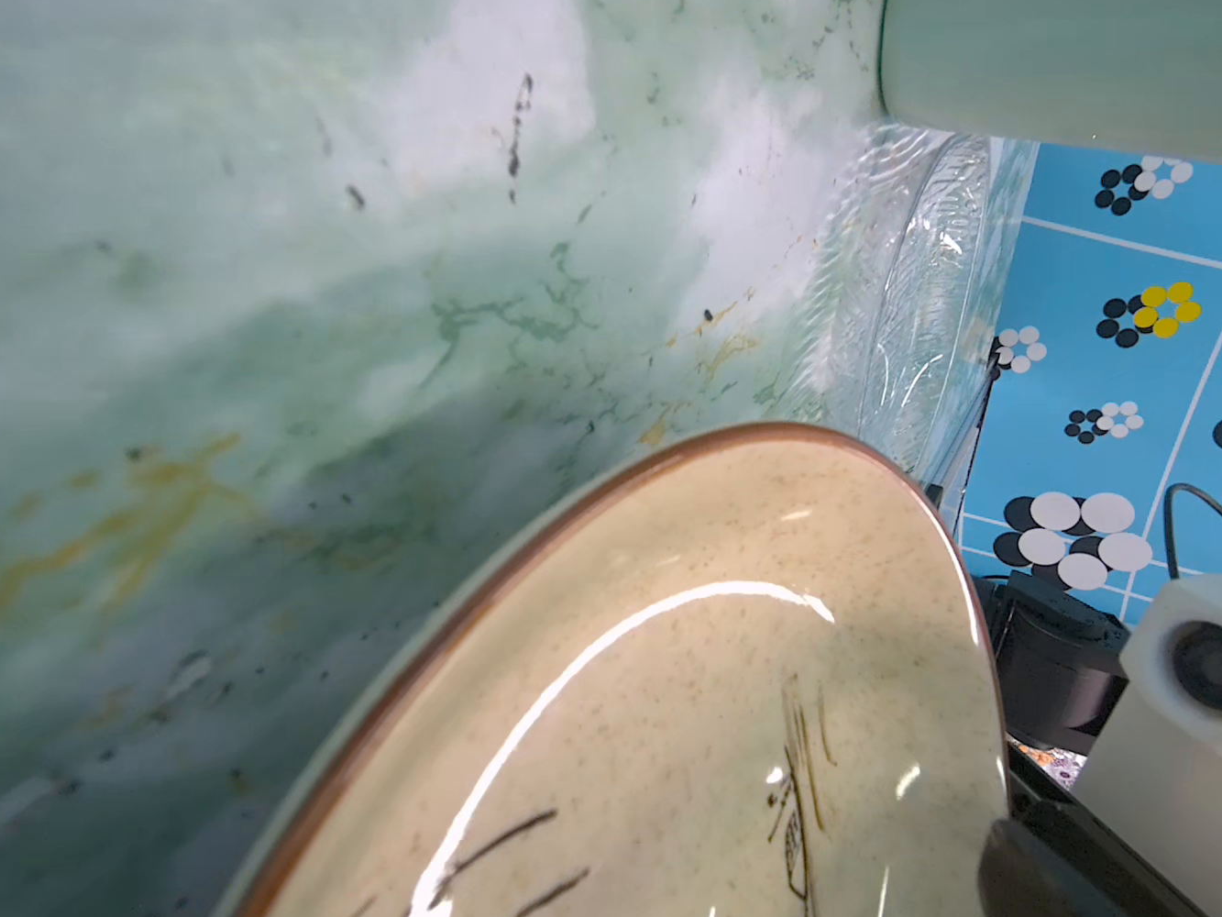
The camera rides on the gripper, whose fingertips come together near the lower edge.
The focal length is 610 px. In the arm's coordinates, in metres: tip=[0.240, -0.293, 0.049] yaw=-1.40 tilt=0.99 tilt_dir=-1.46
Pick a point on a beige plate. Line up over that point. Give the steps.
Beige plate: at (621, 862)
Spot straight below the gripper: (575, 793)
Gap right in the image ≈ 0.005 m
Gap up in the image ≈ -0.020 m
Image right, in the arm's axes = (cos(yaw), sin(yaw)) = (cos(-1.40), sin(-1.40)) = (0.170, -0.985)
Image up, in the arm's axes = (-sin(yaw), cos(yaw)) = (0.985, 0.170)
Move = gap right * image right + gap up * image up = 0.005 * (0.170, -0.985) + (-0.020) * (0.985, 0.170) = (-0.019, -0.008) m
Target = tip + move = (0.240, -0.293) + (-0.019, -0.008) = (0.221, -0.301) m
Distance to move = sqrt((-0.019)^2 + (-0.008)^2) = 0.021 m
Lined up to begin with (within 0.02 m)? 0.021 >= 0.02, so no
